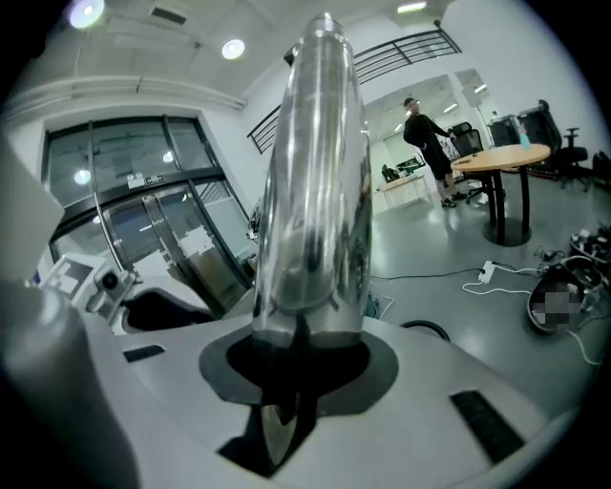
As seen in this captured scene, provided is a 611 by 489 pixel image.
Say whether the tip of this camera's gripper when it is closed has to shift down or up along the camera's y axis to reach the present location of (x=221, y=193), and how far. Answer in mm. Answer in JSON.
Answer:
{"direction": "up", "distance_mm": 1162}

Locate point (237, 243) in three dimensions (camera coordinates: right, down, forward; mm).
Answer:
(-1425, 91, 3061)

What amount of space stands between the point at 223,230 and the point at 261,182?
1681 mm

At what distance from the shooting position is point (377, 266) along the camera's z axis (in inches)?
61.80

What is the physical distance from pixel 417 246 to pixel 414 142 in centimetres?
144.0

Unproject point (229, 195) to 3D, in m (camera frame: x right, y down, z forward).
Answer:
(-1.775, -1.084, 3.293)

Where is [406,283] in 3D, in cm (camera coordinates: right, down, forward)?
(96.6, 40.7, 112.7)

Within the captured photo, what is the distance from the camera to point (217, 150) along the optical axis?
291.1 centimetres

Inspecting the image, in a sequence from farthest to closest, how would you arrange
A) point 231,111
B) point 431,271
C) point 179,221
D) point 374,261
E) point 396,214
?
point 231,111 → point 396,214 → point 179,221 → point 374,261 → point 431,271

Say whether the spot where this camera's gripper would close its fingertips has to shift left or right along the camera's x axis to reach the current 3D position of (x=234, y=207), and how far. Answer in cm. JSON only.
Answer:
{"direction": "left", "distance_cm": 158.8}

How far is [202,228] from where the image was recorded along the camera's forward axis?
243.7cm

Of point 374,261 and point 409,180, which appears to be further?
point 409,180

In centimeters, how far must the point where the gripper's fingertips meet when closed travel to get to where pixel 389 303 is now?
130.1

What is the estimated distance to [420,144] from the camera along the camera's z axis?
57.37 inches

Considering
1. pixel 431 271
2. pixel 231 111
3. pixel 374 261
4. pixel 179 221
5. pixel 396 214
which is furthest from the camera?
pixel 231 111

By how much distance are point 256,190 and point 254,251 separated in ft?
5.07

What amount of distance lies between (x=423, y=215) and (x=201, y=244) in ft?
12.90

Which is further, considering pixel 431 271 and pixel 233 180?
pixel 233 180

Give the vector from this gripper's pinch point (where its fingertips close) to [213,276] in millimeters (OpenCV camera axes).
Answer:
(-1598, 634, 2255)

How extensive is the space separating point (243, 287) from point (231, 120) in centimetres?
464.8

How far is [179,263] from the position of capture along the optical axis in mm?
1934

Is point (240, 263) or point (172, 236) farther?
point (240, 263)

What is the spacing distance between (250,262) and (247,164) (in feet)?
8.35

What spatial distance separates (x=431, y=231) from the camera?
1.52m

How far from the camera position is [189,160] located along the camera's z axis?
2.58 metres

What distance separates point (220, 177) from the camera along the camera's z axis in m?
3.09

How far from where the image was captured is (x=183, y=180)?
2.24 meters
